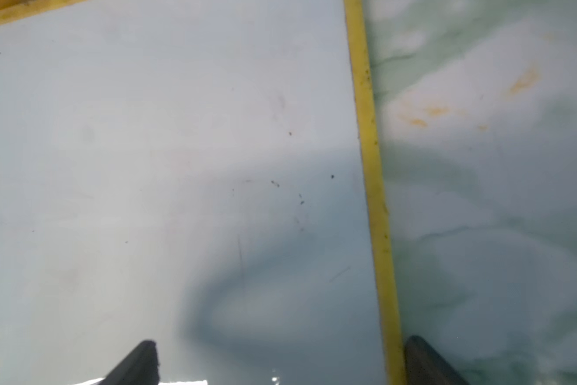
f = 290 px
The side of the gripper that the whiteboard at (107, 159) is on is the left.
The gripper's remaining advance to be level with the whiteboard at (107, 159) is 52 mm.
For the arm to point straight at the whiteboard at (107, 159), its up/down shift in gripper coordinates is 44 mm up.
